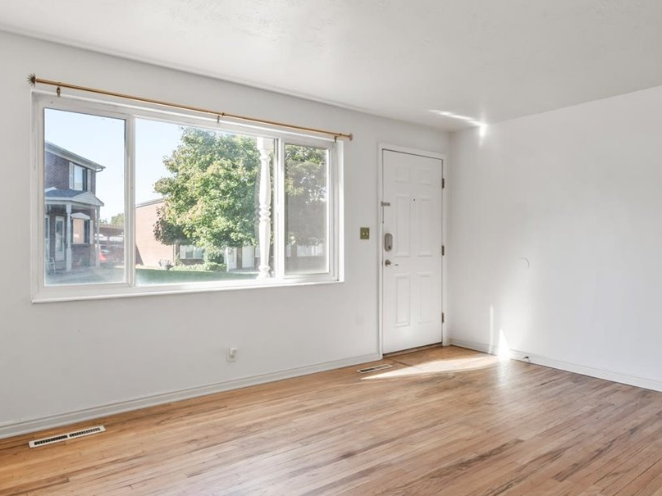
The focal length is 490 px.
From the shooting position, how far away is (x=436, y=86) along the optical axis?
3914 millimetres

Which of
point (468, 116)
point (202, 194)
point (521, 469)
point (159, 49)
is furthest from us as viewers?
point (468, 116)

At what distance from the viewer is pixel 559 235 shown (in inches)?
182

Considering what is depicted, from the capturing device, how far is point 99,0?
2.48m

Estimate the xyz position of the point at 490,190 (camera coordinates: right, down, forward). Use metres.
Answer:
(1.68, -0.61, 5.18)

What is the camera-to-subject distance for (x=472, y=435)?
3043mm

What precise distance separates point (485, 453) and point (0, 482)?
251cm

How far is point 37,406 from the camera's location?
3.01m

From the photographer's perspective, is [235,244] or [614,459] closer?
[614,459]

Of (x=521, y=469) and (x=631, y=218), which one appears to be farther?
(x=631, y=218)

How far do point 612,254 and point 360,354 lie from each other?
2.39m

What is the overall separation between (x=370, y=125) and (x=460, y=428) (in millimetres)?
2895

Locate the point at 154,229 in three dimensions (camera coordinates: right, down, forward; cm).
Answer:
(-130, -13, 355)

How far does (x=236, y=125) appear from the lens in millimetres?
3910

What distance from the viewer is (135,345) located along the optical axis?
3.38 meters

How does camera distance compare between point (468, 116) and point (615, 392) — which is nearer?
point (615, 392)

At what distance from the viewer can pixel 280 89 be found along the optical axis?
158 inches

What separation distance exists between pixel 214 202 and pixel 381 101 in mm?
1749

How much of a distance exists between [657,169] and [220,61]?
3.51 meters

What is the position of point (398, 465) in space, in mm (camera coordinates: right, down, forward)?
(354, 1149, 2645)

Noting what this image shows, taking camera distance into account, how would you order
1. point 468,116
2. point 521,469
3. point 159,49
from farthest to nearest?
point 468,116 → point 159,49 → point 521,469

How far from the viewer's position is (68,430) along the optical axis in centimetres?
304

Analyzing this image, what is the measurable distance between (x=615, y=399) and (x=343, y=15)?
3.37 m
